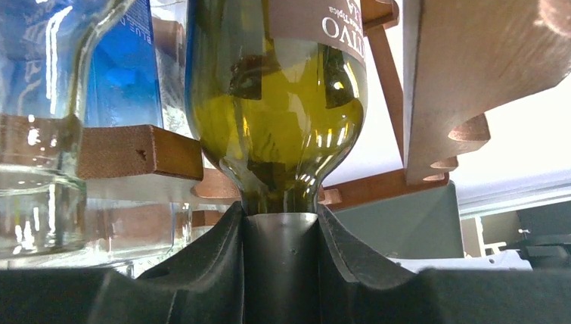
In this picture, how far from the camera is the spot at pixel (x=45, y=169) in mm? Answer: 71 mm
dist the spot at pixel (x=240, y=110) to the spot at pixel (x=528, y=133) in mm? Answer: 684 mm
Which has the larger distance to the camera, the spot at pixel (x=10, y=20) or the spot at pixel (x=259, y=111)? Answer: the spot at pixel (x=259, y=111)
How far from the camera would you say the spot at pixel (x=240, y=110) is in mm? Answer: 108 mm
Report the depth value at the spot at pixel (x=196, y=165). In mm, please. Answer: 125 mm
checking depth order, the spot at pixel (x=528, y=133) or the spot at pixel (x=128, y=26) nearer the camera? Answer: the spot at pixel (x=128, y=26)
